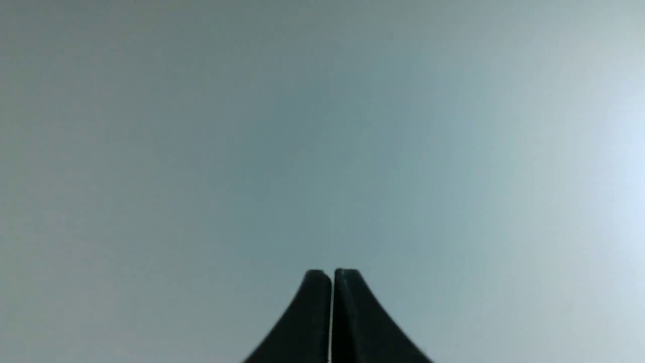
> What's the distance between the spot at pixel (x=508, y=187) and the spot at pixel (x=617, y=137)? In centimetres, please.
approx. 8.8 centimetres
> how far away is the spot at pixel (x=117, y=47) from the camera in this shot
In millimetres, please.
approx. 324 millimetres
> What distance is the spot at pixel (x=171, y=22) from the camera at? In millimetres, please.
approx. 326 millimetres
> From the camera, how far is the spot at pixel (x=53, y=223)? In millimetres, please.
approx. 321 millimetres
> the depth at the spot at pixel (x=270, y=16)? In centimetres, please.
approx. 32.7 centimetres
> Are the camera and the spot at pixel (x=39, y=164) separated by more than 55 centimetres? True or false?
false
